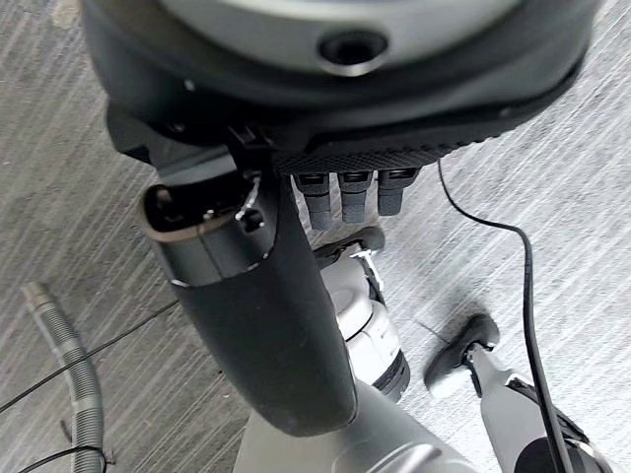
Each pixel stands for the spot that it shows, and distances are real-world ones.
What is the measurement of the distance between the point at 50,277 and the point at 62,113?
1.093 feet

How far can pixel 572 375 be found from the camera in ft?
2.030

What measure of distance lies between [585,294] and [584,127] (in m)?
0.315

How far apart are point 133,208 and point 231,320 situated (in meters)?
0.624

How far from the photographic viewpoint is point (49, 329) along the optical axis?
24.97 inches

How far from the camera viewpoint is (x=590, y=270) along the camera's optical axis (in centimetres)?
57.7

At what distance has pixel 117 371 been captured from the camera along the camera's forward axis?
66.3cm

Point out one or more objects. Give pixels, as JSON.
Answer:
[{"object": "striped floor", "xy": [89, 177]}]

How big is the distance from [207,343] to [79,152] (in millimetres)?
688

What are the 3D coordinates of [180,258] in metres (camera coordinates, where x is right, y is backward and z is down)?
(-0.028, -0.063, 0.002)

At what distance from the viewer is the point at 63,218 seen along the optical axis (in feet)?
1.986

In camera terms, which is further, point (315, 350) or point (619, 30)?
point (619, 30)

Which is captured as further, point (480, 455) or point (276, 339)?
point (480, 455)

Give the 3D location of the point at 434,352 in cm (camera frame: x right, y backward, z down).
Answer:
(25.0, -62.2, 21.7)

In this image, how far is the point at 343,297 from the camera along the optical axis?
0.306 metres

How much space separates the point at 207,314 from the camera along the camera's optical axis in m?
0.071

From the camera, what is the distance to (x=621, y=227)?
55.7 centimetres

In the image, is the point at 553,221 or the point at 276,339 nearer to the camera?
the point at 276,339
